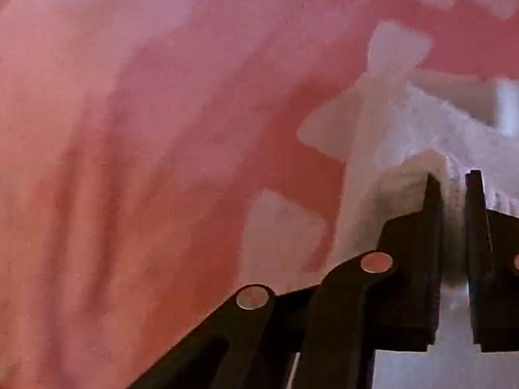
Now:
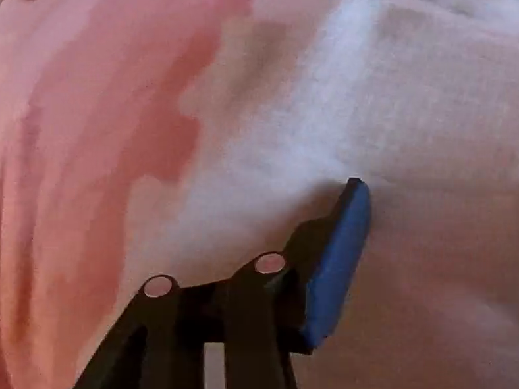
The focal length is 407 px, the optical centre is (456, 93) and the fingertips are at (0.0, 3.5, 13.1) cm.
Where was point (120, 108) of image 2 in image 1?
[234, 119]
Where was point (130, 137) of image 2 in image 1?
[248, 150]
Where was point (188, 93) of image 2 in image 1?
[312, 124]
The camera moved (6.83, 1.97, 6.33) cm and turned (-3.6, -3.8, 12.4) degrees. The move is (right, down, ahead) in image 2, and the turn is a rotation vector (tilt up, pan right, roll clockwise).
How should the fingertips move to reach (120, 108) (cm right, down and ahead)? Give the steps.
In image 1: (234, 119)
Lens distortion: too large to triangulate
Depth by eye ≈ 16.4 cm
Right of the camera ≈ -18.3 cm
Down from the camera ≈ 0.8 cm
Offset = (right, down, depth) - fingertips = (-18.3, 0.8, 16.4) - (0.0, 3.5, 13.1) = (-18.3, -2.7, 3.3) cm
Would the fingertips close on that exact spot? no
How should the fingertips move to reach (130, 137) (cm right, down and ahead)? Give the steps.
In image 1: (248, 150)
Lens distortion: too large to triangulate
Depth by eye ≈ 15.6 cm
Right of the camera ≈ -16.5 cm
Down from the camera ≈ 2.2 cm
Offset = (right, down, depth) - fingertips = (-16.5, 2.2, 15.6) - (0.0, 3.5, 13.1) = (-16.5, -1.3, 2.5) cm
Would the fingertips close on that exact spot? no
